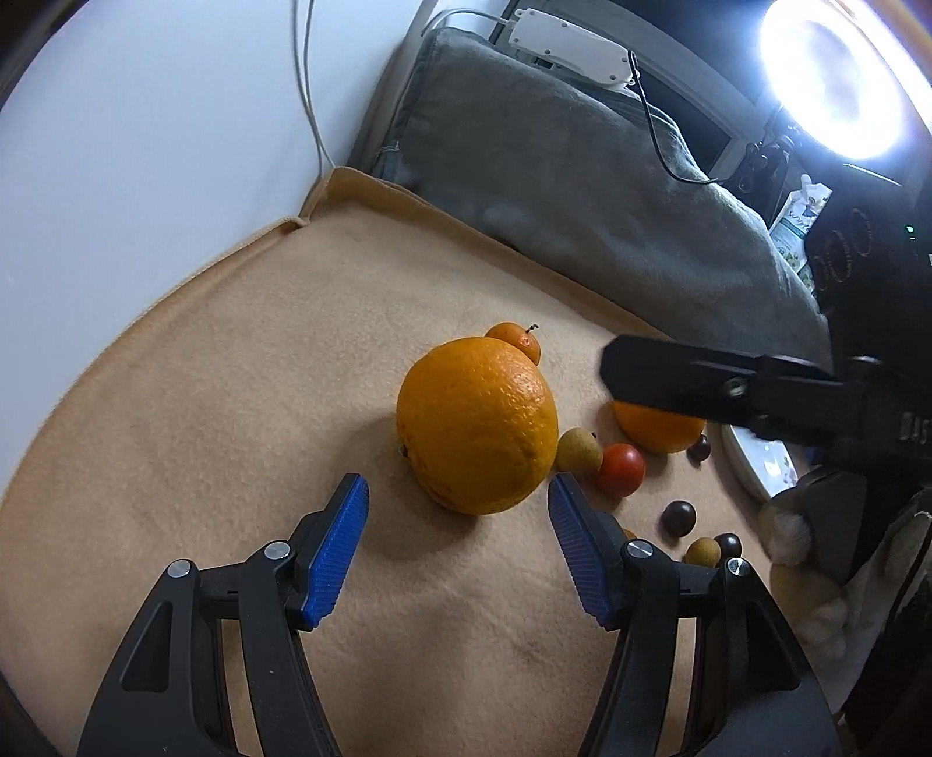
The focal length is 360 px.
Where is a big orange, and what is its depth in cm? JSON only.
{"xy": [476, 425], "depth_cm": 11.7}
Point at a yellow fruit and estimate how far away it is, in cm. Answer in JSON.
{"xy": [578, 452], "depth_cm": 18.2}
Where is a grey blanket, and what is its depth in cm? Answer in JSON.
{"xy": [583, 193], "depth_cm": 26.8}
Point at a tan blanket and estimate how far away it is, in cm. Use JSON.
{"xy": [233, 408], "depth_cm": 13.3}
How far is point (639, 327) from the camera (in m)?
0.335
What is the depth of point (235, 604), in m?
0.058
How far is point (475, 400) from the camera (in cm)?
11.8
